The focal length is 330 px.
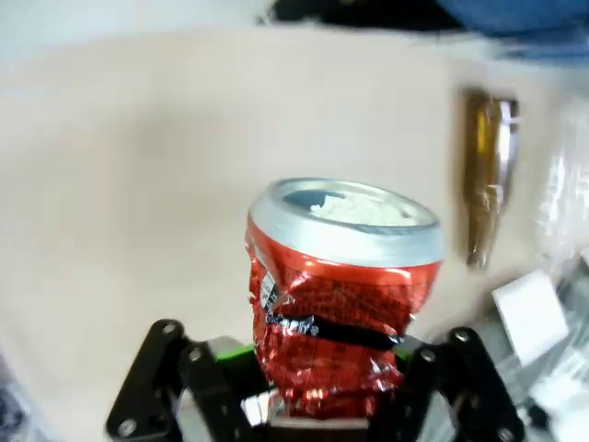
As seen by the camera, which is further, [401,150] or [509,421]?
[401,150]

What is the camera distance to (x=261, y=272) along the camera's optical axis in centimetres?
10.6

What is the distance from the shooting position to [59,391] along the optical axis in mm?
261

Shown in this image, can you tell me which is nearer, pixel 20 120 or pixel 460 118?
pixel 20 120

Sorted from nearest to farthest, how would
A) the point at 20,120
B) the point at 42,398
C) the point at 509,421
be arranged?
1. the point at 509,421
2. the point at 20,120
3. the point at 42,398

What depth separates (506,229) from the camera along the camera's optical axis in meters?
0.377

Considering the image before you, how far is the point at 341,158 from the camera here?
0.874ft

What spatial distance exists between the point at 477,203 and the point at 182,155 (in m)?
0.269

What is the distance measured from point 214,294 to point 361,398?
0.209m

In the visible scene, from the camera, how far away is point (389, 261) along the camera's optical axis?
0.094 metres

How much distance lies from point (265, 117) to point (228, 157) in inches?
1.56

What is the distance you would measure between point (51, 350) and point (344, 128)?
1.112 feet

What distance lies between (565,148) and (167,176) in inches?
20.45

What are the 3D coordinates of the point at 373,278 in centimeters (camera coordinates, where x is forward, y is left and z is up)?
(9.4, -2.3, -1.5)

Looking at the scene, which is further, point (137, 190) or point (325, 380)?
point (137, 190)

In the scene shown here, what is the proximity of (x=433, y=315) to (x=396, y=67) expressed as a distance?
0.297 m

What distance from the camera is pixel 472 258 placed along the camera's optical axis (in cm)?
32.4

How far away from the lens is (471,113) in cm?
28.9

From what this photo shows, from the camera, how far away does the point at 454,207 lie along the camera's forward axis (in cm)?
32.8

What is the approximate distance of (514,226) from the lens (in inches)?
15.04

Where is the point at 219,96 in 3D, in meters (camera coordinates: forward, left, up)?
(0.219, 0.053, 0.091)

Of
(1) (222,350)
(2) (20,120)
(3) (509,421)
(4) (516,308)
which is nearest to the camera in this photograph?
(3) (509,421)

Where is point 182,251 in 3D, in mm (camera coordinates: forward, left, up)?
(254, 89, -20)
